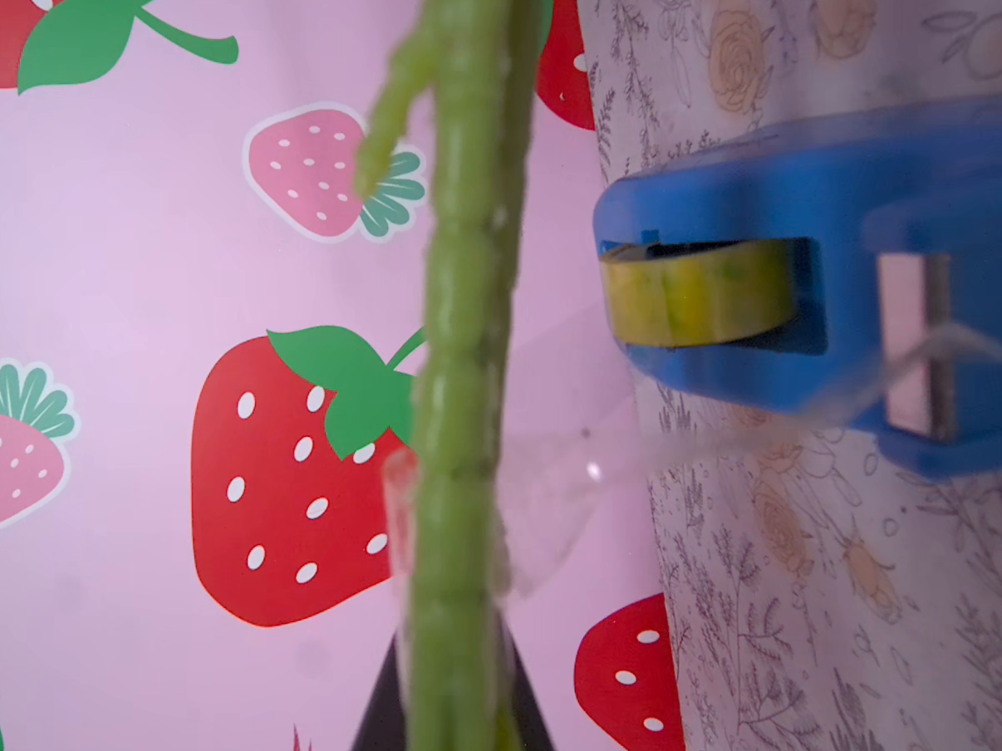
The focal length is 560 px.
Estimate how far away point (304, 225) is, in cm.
29.9
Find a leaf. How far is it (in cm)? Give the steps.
Pixel: (77, 42)
Endpoints: (23, 49), (131, 32)
Size in the image = √((131 - 23)² + (49 - 32)²) = 109 px
True size ≈ 5.2 cm
Distance from the camera = focal length · true size / size in the image = 560 · 5.2 / 109 = 26.7 cm
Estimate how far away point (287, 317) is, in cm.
30.5
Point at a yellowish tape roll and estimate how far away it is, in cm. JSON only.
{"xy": [714, 295], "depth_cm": 11.8}
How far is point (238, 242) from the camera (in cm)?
29.7
